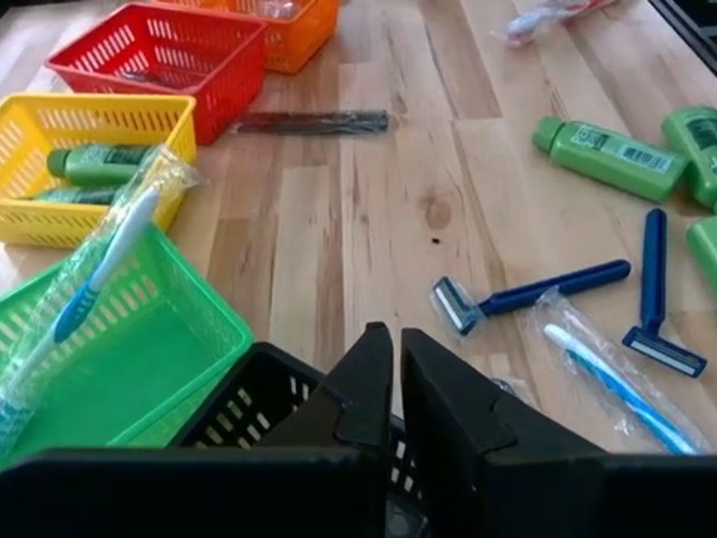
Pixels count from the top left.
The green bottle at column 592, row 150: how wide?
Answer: 3.4 centimetres.
